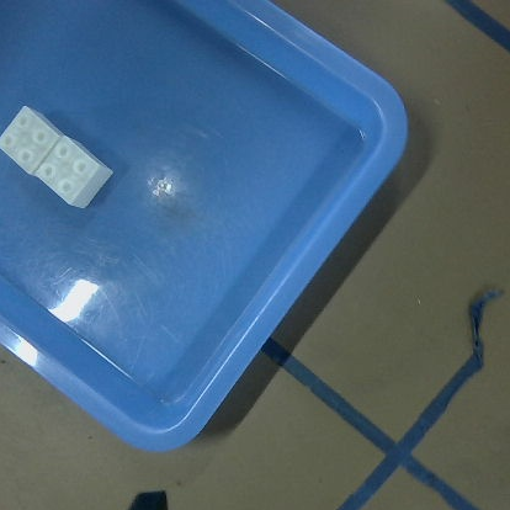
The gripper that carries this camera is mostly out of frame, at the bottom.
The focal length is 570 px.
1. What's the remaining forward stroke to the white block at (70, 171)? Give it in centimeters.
Something like 21.8 centimeters.
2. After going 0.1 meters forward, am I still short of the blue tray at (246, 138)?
Yep
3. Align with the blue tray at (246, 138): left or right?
The blue tray at (246, 138)? left.
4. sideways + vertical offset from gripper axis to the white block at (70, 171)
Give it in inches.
It's 6.2 inches left and 4.5 inches up.
